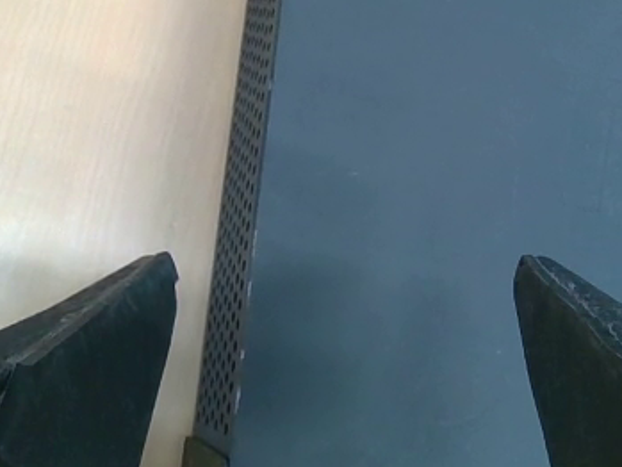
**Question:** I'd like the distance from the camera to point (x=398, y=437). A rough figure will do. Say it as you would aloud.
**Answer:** Eighteen centimetres

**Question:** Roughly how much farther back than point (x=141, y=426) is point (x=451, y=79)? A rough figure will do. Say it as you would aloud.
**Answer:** Seven centimetres

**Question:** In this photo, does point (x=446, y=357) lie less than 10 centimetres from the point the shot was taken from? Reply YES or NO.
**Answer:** NO

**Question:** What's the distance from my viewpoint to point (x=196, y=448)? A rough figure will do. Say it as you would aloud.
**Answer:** Nineteen centimetres

